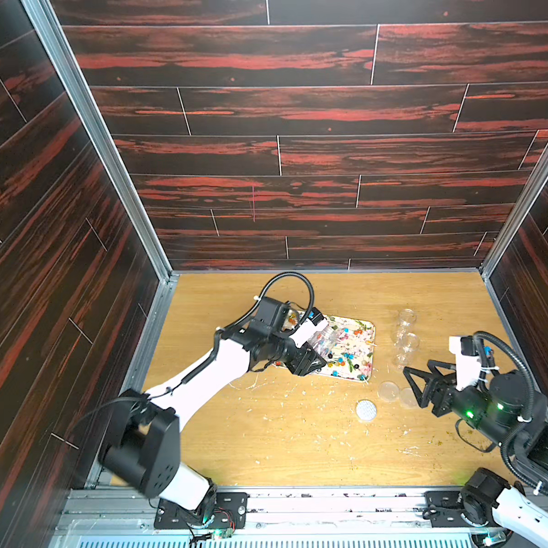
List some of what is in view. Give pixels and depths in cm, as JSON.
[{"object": "clear plastic jar lid", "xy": [387, 391], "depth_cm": 93.4}, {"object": "metal front rail frame", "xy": [281, 517], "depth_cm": 75.0}]
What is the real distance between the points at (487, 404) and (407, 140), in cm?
69.0
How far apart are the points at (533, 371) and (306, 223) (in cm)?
83.0
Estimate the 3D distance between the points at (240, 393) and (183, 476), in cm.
37.3
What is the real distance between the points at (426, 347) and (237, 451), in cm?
61.5
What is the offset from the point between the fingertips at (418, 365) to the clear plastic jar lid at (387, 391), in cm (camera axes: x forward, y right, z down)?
26.7, 0.0, 12.1
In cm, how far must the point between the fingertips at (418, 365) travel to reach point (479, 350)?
15.7
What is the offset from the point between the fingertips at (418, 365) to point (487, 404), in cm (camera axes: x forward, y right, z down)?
-17.2, 4.5, 2.7
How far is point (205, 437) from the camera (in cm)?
86.3
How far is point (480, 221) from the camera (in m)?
1.09
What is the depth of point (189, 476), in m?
0.58
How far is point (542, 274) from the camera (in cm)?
95.1
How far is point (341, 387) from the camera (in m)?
0.95
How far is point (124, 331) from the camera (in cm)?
99.9
